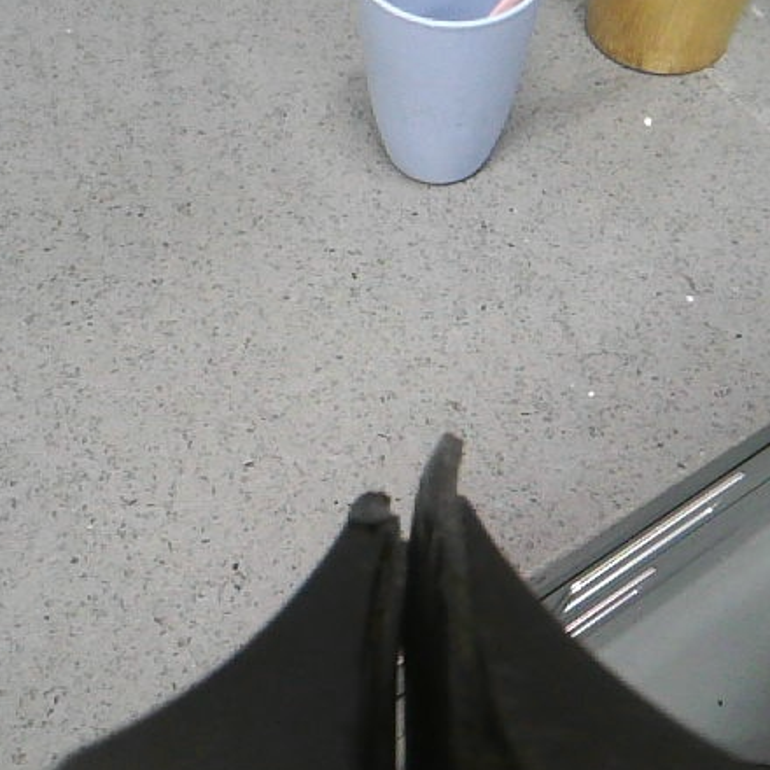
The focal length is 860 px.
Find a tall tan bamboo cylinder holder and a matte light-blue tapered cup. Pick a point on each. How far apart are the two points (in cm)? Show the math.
Tall tan bamboo cylinder holder: at (655, 23), depth ≈ 44.8 cm
Matte light-blue tapered cup: at (445, 62), depth ≈ 34.5 cm
Gap in the image plane ≈ 12.4 cm
Depth gap = 44.8 - 34.5 = 10.3 cm
Distance = sqrt(gap in the image plane^2 + depth gap^2) = sqrt(12.4^2 + 10.3^2) = 16.1 cm
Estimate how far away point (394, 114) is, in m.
0.388
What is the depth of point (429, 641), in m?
0.093
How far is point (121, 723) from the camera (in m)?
0.300
